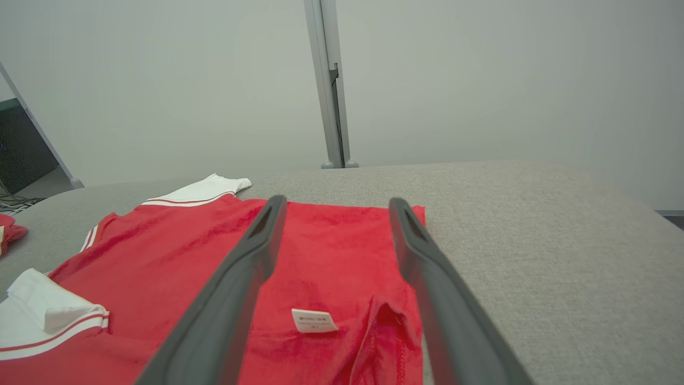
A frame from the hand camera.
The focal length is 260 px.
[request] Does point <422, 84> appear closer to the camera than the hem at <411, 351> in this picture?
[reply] No.
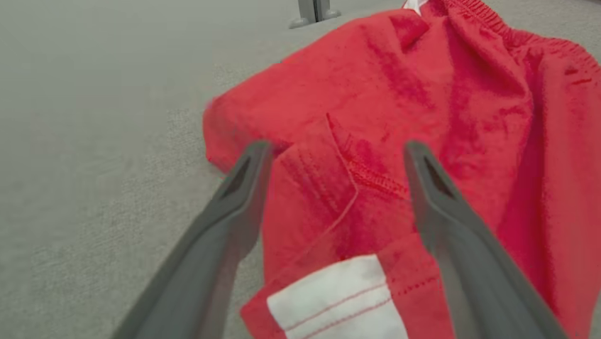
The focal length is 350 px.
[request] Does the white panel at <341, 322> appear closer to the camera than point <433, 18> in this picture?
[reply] Yes.
